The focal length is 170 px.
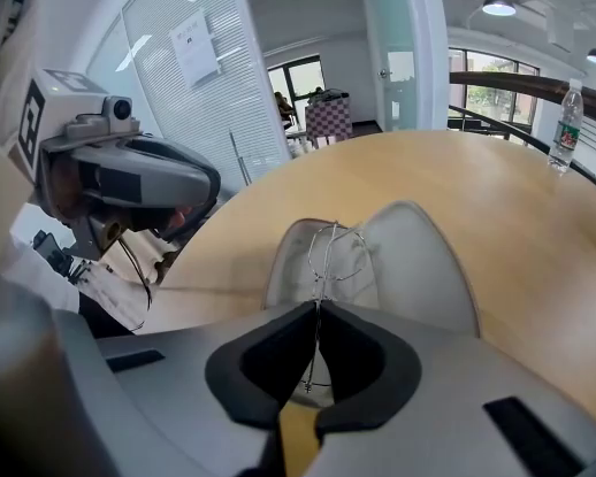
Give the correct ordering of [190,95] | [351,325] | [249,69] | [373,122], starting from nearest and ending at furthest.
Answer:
[351,325] → [249,69] → [190,95] → [373,122]

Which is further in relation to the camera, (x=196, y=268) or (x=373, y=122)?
(x=373, y=122)

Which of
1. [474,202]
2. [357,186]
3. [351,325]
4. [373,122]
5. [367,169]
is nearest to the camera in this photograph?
[351,325]

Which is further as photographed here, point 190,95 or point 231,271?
point 190,95

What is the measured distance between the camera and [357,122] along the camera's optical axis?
3.119 m

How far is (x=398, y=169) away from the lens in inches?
11.30

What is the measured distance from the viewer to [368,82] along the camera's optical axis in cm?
243.0

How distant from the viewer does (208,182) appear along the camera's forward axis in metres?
0.110

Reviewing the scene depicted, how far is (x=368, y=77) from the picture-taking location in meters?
2.363

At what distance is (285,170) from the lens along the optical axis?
43.9 cm

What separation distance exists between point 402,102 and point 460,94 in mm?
3914

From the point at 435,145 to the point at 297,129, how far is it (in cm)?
407.8

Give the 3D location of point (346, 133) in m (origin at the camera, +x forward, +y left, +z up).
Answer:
(2.214, -0.696, 1.543)

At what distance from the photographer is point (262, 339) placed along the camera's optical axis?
70mm

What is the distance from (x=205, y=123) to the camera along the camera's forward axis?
3.517 feet

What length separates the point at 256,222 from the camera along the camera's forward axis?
11.67 inches

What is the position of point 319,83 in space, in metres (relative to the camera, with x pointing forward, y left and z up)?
(2.775, -0.349, 3.219)

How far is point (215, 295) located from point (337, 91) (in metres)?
3.291

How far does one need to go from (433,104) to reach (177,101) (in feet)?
5.731

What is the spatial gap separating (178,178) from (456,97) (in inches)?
206.02

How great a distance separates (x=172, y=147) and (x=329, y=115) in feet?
8.607

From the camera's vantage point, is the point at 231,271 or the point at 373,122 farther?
the point at 373,122

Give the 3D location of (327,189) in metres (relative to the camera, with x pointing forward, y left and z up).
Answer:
(0.308, -0.053, 0.091)
